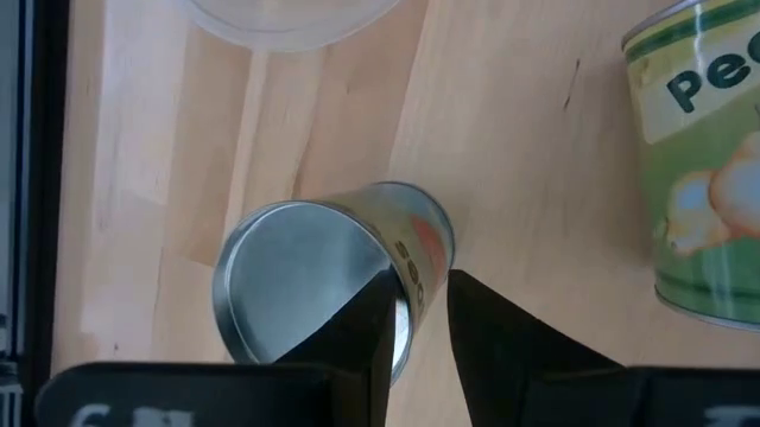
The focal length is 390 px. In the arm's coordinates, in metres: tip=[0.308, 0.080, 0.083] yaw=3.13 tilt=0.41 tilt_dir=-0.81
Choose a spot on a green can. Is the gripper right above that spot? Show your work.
Green can: pixel (692, 48)
Spot straight below the gripper: (426, 276)
Error right in the picture ≈ 0.075 m
Error up in the picture ≈ 0.069 m
Picture right, in the arm's axes = (cos(yaw), sin(yaw)) = (cos(3.13), sin(3.13)) = (-1.000, 0.012)
Picture up, in the arm's axes = (-sin(yaw), cos(yaw)) = (-0.012, -1.000)
Move = error right * picture right + error up * picture up = 0.075 * (-1.000, 0.012) + 0.069 * (-0.012, -1.000) = (-0.076, -0.068) m
Target = tip + move = (0.308, 0.080) + (-0.076, -0.068) = (0.232, 0.012) m
Distance to move = sqrt((-0.076)^2 + (-0.068)^2) = 0.102 m
Lined up (within 0.02 m)? 0.102 >= 0.02, so no
